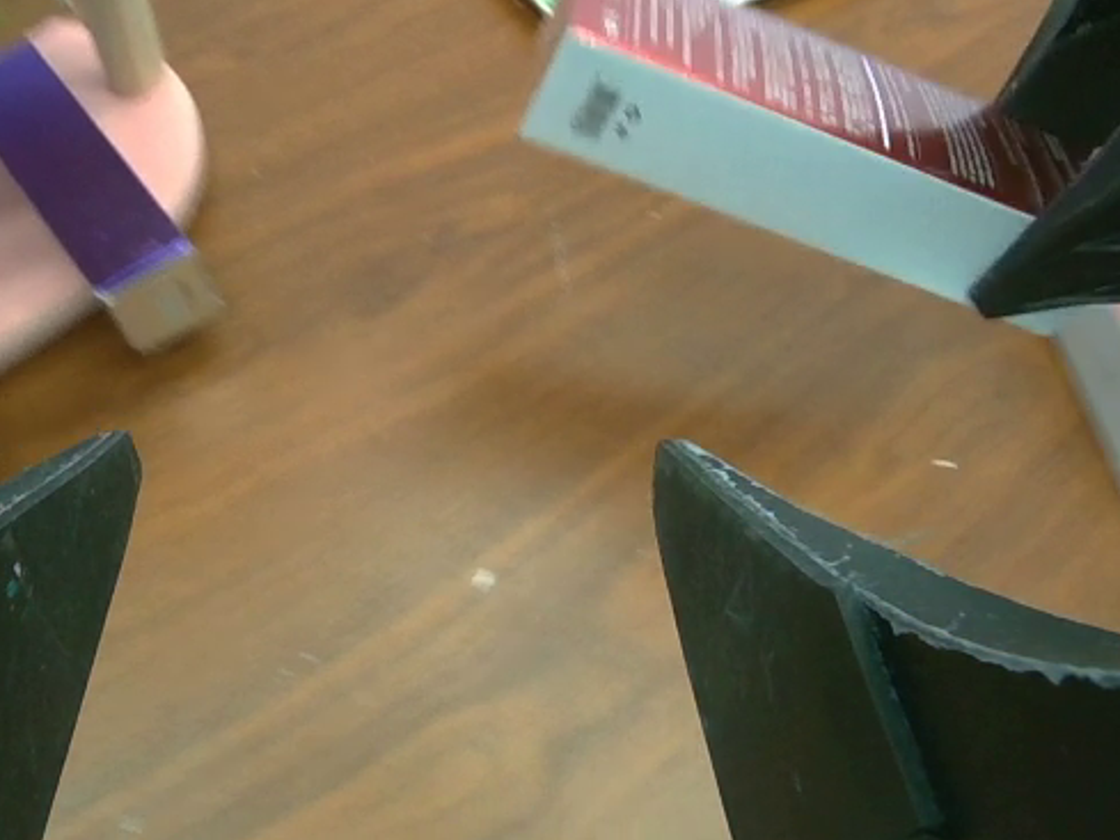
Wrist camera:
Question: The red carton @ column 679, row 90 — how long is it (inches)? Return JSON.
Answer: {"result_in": 6.1}

